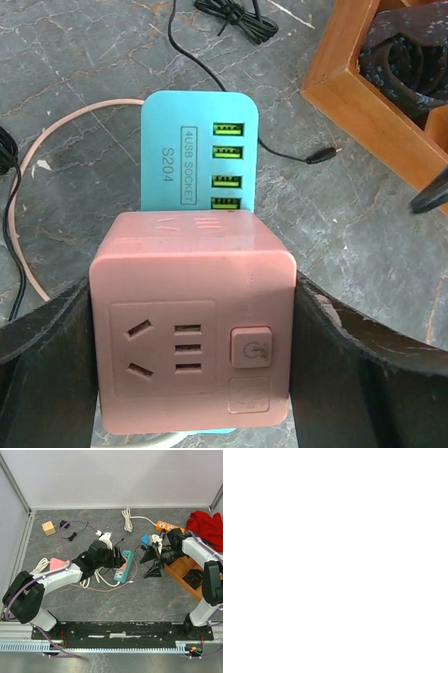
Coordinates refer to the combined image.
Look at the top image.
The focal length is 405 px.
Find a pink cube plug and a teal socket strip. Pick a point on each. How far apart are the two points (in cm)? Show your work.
Pink cube plug: pixel (190, 322), depth ≈ 11.6 cm
Teal socket strip: pixel (200, 154), depth ≈ 16.8 cm
Gap across the image ≈ 5.7 cm
Depth gap = 16.8 - 11.6 = 5.2 cm
Straight-line distance = sqrt(gap across the image^2 + depth gap^2) = sqrt(5.7^2 + 5.2^2) = 7.7 cm
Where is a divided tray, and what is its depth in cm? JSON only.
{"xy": [396, 154], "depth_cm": 33.6}
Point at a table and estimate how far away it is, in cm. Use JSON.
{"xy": [358, 234], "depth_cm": 33.6}
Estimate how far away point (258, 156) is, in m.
0.294
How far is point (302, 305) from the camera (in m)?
0.113
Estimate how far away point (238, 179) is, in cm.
17.1
